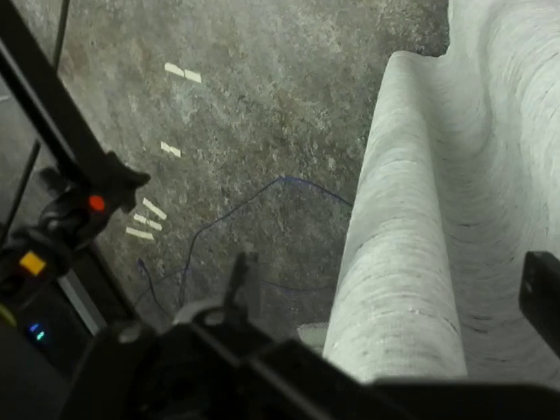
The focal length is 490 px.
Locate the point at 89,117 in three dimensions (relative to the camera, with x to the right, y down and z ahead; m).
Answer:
(-0.672, -0.327, 1.743)

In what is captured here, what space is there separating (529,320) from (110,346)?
125 millimetres

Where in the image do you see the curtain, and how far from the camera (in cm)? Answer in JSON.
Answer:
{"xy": [403, 232], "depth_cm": 33.8}

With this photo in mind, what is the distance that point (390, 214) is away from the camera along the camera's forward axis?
1.176 ft

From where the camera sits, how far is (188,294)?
196.7cm

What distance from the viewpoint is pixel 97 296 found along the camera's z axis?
78.73 inches

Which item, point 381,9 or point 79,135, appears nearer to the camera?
point 79,135

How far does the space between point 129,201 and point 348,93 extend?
1.231 metres

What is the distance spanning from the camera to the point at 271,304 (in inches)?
73.73

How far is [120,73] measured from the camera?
5.372 ft

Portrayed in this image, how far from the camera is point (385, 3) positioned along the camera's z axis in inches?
52.99

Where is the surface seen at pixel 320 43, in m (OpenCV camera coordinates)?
(0.119, -0.493, 1.433)

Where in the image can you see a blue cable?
(239,206)

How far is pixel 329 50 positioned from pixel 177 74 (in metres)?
0.502

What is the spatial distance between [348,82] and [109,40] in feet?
2.609

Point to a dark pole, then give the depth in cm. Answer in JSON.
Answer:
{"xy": [27, 78], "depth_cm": 27.6}

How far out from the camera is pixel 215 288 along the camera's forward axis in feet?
6.286

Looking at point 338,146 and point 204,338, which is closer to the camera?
point 204,338

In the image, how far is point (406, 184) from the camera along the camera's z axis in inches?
15.46
